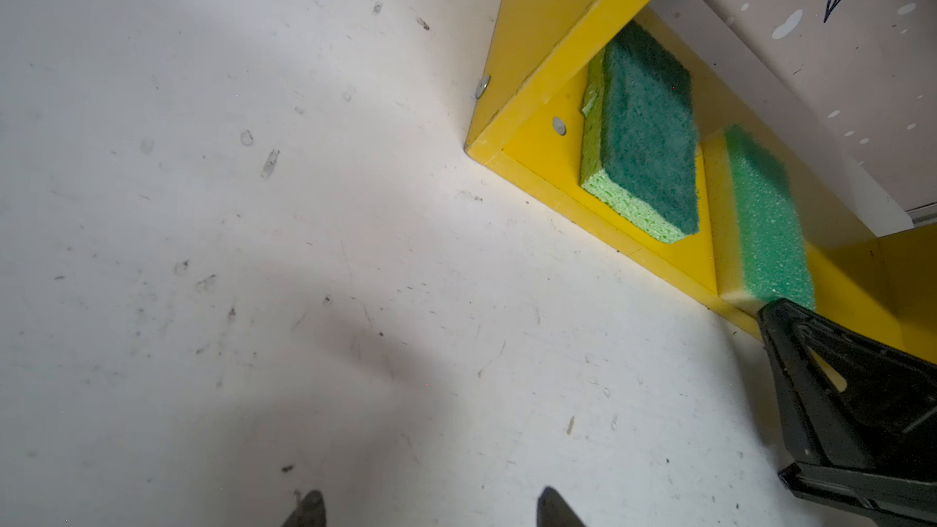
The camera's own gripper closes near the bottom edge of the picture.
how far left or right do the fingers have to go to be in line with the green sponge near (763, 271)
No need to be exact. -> 0.20 m to the right, more or less.
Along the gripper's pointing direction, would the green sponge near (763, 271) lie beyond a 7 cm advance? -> yep
